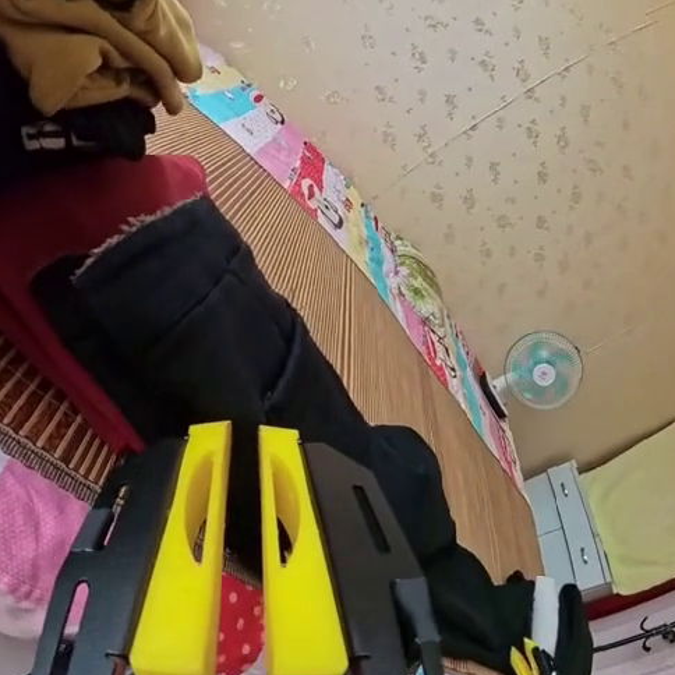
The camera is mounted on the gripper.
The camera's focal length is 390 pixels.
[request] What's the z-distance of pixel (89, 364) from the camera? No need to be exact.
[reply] Approx. 0.2 m.
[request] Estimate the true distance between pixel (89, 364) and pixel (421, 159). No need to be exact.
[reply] Approx. 1.9 m.
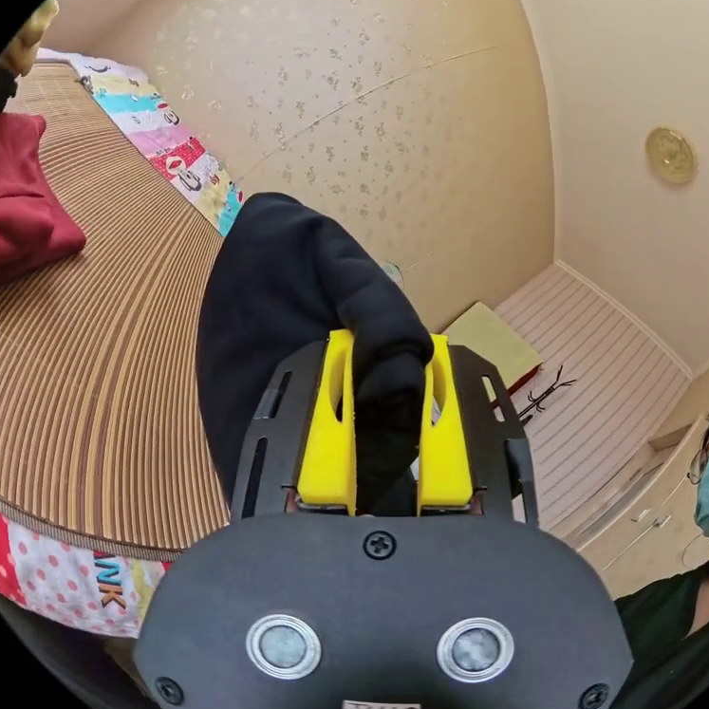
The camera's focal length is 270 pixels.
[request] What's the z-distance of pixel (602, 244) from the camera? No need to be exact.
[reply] Approx. 2.0 m.
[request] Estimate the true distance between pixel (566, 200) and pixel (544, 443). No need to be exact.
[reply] Approx. 2.8 m.
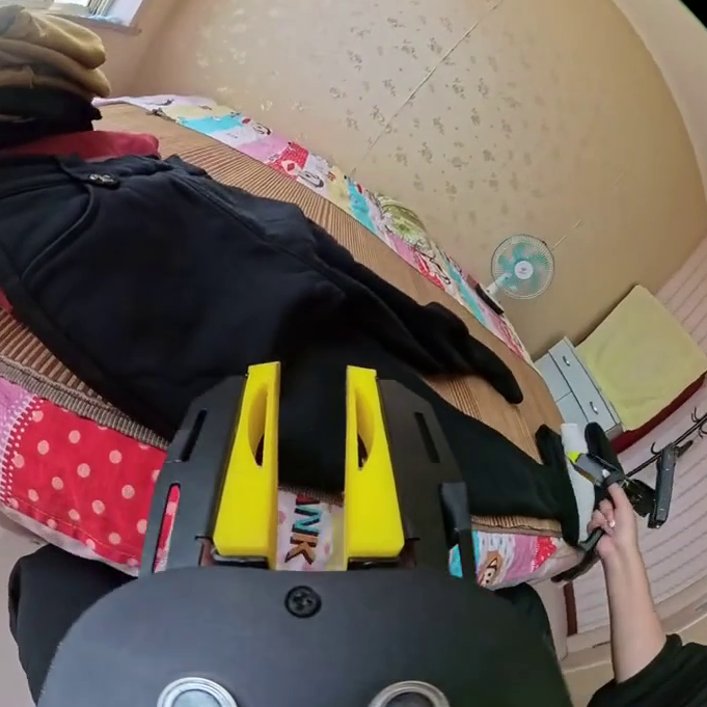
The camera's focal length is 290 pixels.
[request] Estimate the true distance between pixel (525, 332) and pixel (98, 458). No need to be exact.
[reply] Approx. 2.9 m.
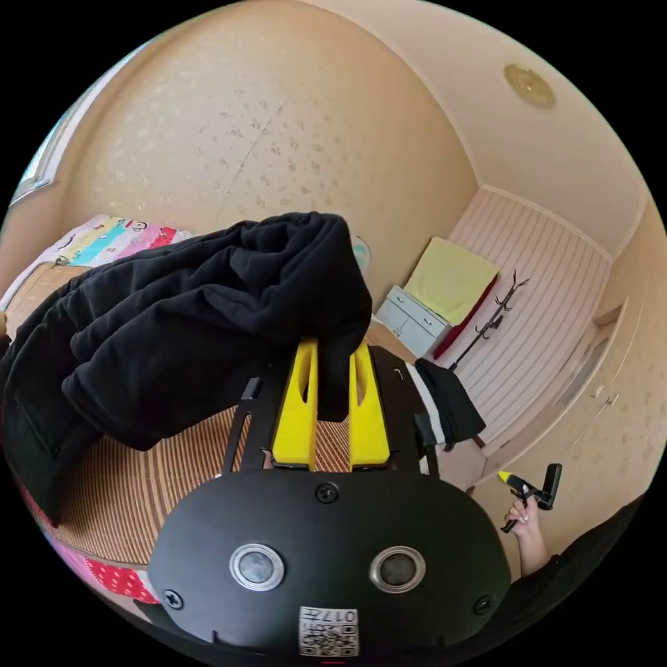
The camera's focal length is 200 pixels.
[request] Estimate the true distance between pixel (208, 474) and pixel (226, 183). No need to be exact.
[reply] Approx. 1.8 m.
